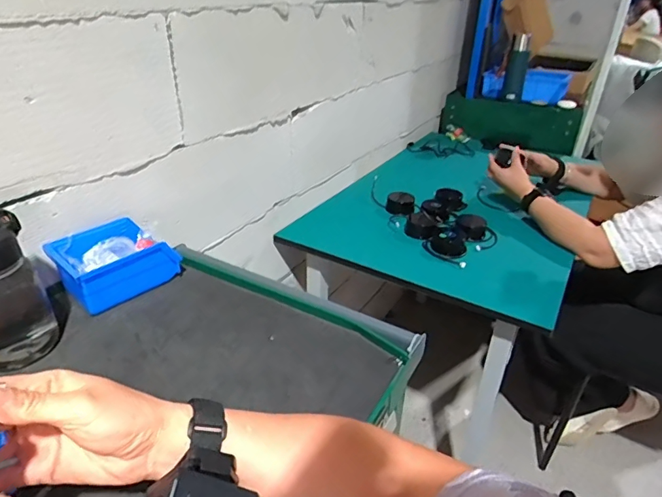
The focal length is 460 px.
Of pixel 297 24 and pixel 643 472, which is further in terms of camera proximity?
pixel 643 472

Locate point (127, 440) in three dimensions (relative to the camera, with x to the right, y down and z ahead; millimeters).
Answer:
(-136, 128, 306)

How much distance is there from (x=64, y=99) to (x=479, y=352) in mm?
1616

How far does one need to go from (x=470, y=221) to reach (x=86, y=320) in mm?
803

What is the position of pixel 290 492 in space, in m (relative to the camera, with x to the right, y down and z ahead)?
(-0.030, 0.181, 0.341)

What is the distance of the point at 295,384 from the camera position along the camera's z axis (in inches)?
19.87

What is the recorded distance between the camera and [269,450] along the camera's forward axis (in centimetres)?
34.7

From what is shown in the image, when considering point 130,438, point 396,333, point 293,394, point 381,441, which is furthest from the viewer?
point 396,333

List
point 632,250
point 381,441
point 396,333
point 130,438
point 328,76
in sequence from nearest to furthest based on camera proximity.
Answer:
point 130,438
point 381,441
point 396,333
point 632,250
point 328,76

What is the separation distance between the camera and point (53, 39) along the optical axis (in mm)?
553

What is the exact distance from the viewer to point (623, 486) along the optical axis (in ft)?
4.442

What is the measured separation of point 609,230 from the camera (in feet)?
3.115

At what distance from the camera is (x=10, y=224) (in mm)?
494

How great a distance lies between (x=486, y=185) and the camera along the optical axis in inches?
51.78

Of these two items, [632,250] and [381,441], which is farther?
[632,250]

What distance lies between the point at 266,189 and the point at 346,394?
624 millimetres

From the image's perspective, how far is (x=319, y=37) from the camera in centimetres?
105.7

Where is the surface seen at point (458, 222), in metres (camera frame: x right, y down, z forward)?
(0.292, -0.059, 1.052)

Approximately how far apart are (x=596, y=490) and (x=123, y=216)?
149.0cm

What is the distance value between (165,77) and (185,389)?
47.8cm

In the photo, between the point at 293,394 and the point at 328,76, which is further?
the point at 328,76

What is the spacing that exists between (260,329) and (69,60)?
0.413m

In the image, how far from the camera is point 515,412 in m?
1.494
